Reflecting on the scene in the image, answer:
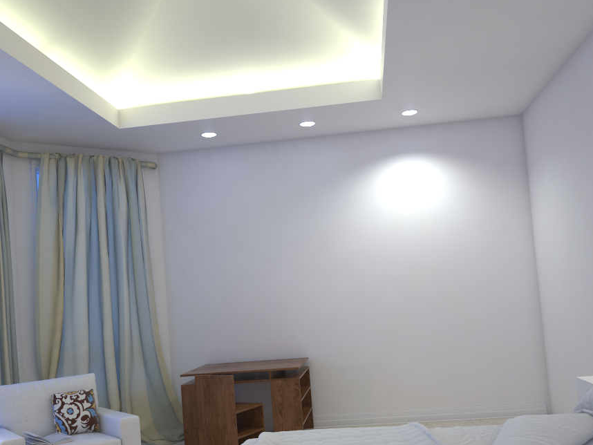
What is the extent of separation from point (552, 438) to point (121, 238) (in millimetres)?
3933

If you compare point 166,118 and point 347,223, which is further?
point 347,223

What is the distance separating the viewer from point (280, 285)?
17.4ft

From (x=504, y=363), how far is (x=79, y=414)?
3321 millimetres

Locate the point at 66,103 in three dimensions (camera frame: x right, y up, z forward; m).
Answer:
(-1.52, 0.78, 4.13)

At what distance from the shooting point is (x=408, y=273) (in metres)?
5.17

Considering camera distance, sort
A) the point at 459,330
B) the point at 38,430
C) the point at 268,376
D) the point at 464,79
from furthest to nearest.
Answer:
the point at 459,330
the point at 268,376
the point at 464,79
the point at 38,430

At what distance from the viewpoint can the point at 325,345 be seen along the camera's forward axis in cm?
518

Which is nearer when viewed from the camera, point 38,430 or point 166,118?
point 38,430

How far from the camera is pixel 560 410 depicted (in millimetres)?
4635

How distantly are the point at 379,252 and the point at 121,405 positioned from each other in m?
2.47

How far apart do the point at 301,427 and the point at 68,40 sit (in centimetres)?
305

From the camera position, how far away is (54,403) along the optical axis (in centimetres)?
377

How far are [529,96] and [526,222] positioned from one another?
1.04m

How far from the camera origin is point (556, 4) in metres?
3.24

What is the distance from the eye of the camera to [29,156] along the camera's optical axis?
482cm

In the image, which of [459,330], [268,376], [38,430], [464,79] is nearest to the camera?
[38,430]

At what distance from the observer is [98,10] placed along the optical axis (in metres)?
3.88

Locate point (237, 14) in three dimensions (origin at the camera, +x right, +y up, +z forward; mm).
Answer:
(-401, 1409, 4276)

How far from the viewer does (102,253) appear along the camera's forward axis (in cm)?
498

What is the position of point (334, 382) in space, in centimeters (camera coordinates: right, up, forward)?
(32, -136, 514)

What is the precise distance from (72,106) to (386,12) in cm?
220

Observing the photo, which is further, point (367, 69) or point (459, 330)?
point (459, 330)
